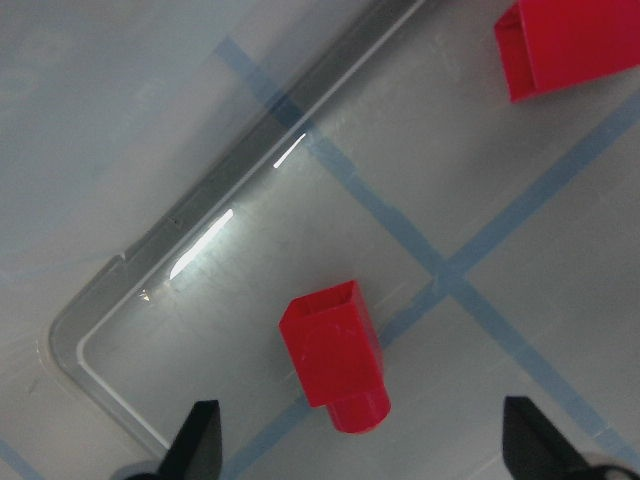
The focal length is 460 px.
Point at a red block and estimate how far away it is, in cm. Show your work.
Pixel: (327, 332)
Edge pixels: (314, 293), (364, 432)
Apparent size = √((364 - 314)² + (432 - 293)²) = 148 px
Physical size ≈ 5.9 cm
Distance from the camera = focal length × physical size / apparent size = 460 × 5.9 / 148 = 18.3 cm
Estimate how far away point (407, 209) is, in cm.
19.8
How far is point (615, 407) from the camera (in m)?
0.204
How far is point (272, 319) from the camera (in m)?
0.213
